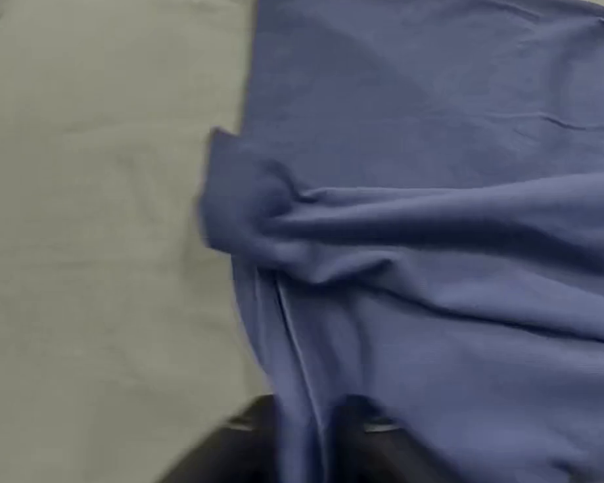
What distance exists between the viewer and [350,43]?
18.8 cm

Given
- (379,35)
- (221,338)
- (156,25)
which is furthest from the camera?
(156,25)

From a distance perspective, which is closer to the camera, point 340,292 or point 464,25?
point 340,292

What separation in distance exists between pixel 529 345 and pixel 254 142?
138 millimetres

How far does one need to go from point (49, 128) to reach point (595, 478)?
1.057 ft

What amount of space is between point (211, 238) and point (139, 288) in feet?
0.117

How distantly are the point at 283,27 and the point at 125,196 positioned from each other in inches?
5.41

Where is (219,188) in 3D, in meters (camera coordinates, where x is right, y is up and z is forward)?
(-0.033, 0.021, 0.144)

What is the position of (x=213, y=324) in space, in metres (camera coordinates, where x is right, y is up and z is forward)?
(-0.031, -0.029, 0.127)

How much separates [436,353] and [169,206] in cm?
11.9

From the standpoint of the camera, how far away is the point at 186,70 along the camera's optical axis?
0.199 m

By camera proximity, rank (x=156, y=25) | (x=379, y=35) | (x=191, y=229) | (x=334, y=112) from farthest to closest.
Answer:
(x=156, y=25) → (x=379, y=35) → (x=334, y=112) → (x=191, y=229)

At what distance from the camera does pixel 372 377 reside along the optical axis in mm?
112

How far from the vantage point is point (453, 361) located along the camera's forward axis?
0.111 m

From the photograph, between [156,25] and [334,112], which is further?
[156,25]

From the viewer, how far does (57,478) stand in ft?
0.336

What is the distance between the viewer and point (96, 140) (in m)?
0.179

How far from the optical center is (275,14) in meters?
0.211

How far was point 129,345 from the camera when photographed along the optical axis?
0.412 feet

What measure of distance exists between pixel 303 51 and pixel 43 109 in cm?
17.8

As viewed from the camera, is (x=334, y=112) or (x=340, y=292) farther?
(x=334, y=112)

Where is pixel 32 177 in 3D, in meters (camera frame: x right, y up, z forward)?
(-0.152, 0.035, 0.174)

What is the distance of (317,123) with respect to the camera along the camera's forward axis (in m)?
0.165
